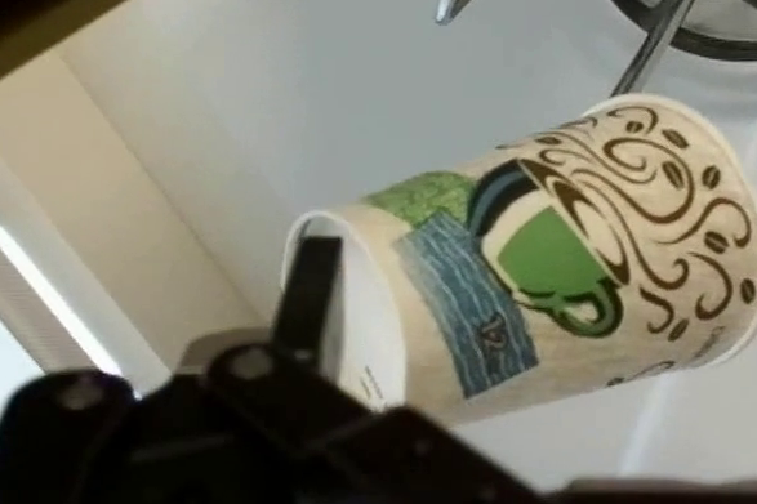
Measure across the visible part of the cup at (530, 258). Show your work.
Real span: about 6.8 cm
Edge pixels: (497, 148), (573, 396)
Span in pixels = sqrt((573 - 497)^2 + (396 - 148)^2) = 259 px
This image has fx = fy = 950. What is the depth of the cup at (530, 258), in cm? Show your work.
Depth = focal length * real span / span in pixels = 950 * 6.8 / 259 = 24.9 cm
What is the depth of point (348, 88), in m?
0.675
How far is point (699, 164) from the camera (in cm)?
26.2
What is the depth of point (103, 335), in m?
0.830
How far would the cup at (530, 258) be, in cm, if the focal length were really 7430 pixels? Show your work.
Depth = focal length * real span / span in pixels = 7430 * 6.8 / 259 = 195.1 cm
